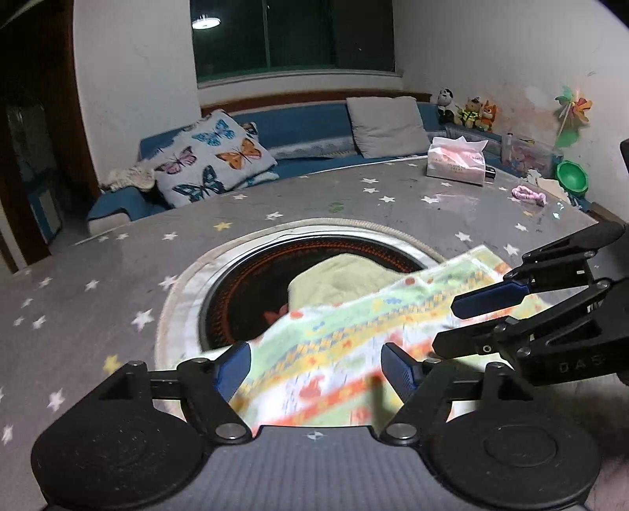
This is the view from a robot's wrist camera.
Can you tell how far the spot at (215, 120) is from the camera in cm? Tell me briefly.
Roughly 137.1 cm.
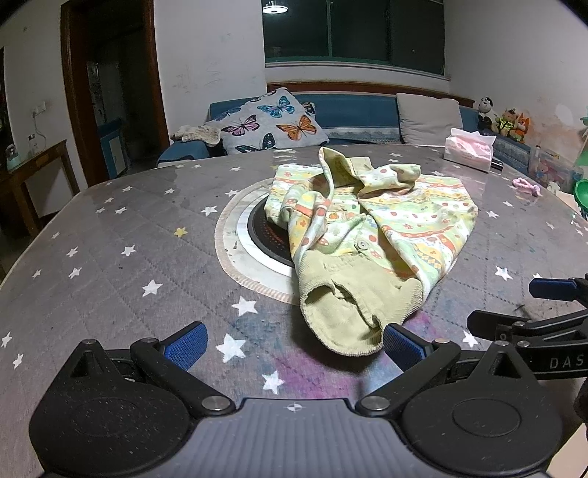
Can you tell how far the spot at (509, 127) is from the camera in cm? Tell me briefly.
Roughly 156.0 cm.
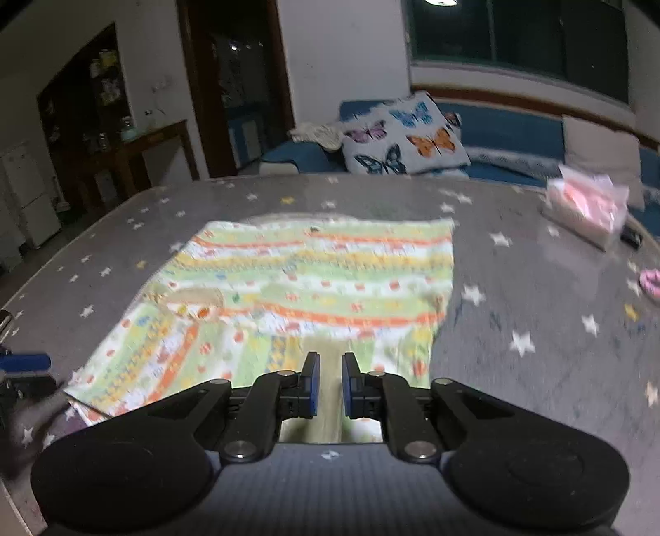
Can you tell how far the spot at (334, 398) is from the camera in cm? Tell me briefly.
Roughly 17.5 cm.
